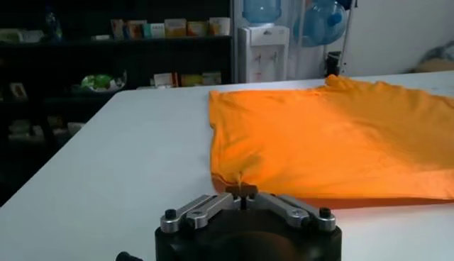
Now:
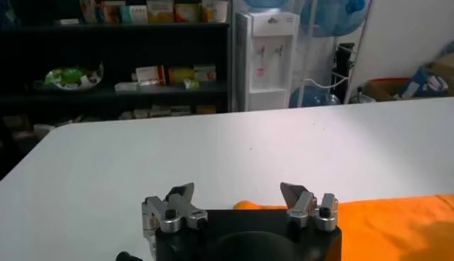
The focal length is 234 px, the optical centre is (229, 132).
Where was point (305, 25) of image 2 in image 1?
[296, 36]
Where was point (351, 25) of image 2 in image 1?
[333, 35]
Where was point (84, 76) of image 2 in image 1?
[113, 81]
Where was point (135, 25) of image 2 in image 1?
[155, 38]
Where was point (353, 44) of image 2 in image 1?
[340, 52]
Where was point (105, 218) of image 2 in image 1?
[158, 120]
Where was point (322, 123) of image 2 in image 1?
[284, 88]
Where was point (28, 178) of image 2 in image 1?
[112, 110]
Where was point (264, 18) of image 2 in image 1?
[260, 30]
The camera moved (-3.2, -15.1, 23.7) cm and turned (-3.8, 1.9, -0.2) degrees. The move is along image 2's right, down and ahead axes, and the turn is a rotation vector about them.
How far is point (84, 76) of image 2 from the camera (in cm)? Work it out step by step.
In image 1: (113, 81)
Lens distortion: small
Corrected for the turn = (113, 81) rotated by (3.8, -1.9, 0.2) degrees = (101, 63)
Disparity in x = 101 - 84 = 17 px
Pixels from centre = 101 - 229 = -128 px
Depth = (focal length * move right - pixels from centre * move ahead) / disparity = (234 * (-3.2) - (-128) * 23.7) / 17 = (-748.8 - (-3033.6)) / 17 = 2284.8 / 17 = 134.4 cm
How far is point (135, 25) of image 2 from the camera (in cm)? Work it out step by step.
In image 1: (155, 38)
Lens distortion: small
Corrected for the turn = (155, 38) rotated by (3.8, -1.9, 0.2) degrees = (144, 18)
Disparity in x = 144 - 135 = 9 px, too small to triangulate
Depth by eye: about 127.2 cm
